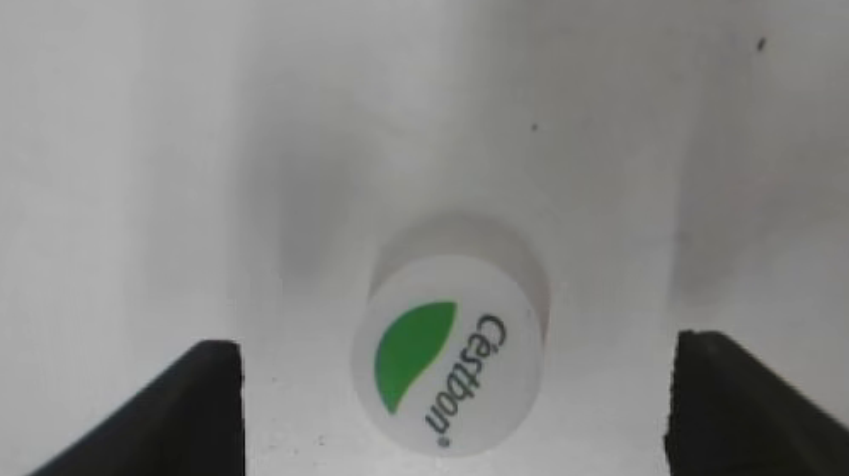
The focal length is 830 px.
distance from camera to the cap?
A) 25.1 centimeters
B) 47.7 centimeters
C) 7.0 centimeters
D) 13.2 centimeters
D)
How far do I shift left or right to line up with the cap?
0.1 centimeters to the left
